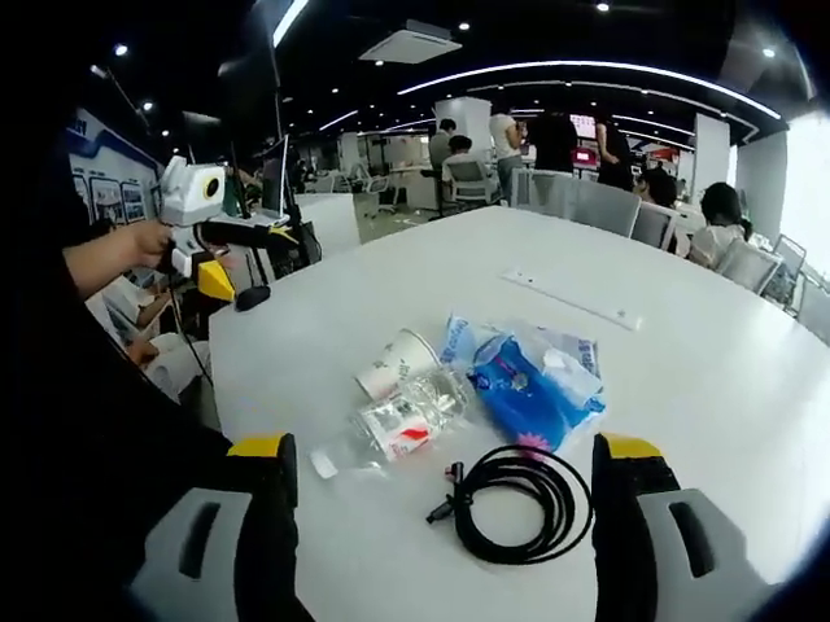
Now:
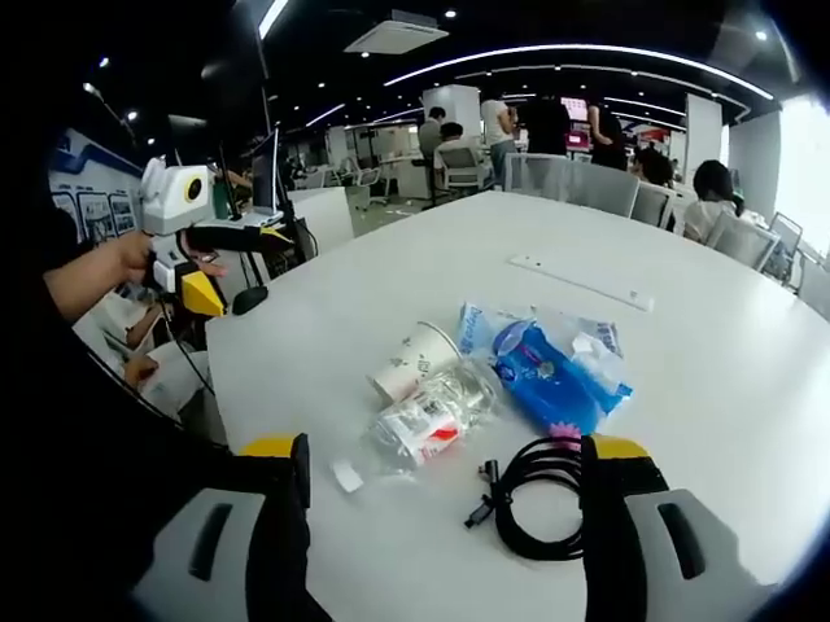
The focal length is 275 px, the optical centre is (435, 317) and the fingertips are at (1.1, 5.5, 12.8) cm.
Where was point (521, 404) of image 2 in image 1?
[493, 413]
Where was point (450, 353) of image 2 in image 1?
[429, 360]
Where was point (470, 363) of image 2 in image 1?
[447, 371]
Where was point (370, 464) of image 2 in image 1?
[345, 455]
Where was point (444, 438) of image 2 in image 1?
[414, 438]
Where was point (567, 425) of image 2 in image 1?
[534, 436]
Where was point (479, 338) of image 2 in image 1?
[462, 349]
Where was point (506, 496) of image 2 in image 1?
[466, 497]
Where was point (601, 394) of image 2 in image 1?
[568, 408]
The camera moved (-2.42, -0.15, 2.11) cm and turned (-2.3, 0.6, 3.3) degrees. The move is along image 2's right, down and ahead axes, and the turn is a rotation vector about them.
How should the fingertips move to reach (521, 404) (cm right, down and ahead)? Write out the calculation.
Match in image 1: (493, 413)
Lens distortion: too large to triangulate
Depth by eye: about 27.1 cm
Right of the camera: about 9.1 cm
Down from the camera: about 9.3 cm
Offset = (right, down, depth) - fingertips = (9.1, 9.3, 27.1) - (1.1, 5.5, 12.8) = (8.0, 3.8, 14.3) cm
Between the fingers? no
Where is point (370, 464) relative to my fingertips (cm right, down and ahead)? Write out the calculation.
Match in image 1: (345, 455)
Lens distortion: too large to triangulate
Depth by eye: about 24.1 cm
Right of the camera: about -6.5 cm
Down from the camera: about 14.8 cm
Offset = (right, down, depth) - fingertips = (-6.5, 14.8, 24.1) - (1.1, 5.5, 12.8) = (-7.6, 9.3, 11.3) cm
Between the fingers? no
